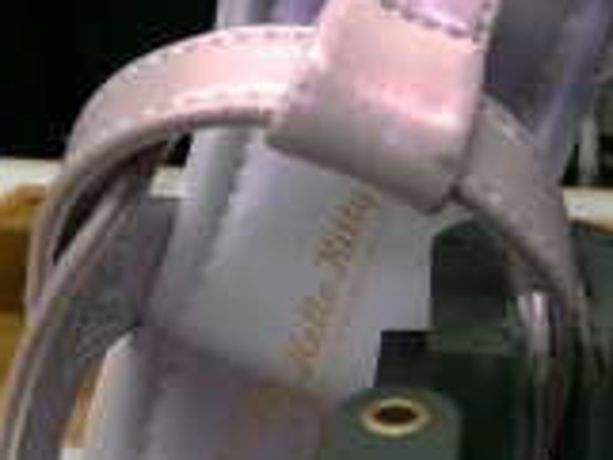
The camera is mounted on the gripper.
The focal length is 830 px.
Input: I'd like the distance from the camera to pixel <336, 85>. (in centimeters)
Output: 8.0 cm
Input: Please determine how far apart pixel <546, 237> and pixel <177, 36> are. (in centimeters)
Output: 173.7 cm
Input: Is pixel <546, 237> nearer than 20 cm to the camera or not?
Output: yes
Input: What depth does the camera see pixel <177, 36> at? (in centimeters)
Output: 175.2 cm
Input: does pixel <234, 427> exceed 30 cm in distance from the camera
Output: no
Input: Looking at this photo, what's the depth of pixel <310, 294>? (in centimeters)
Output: 12.8 cm
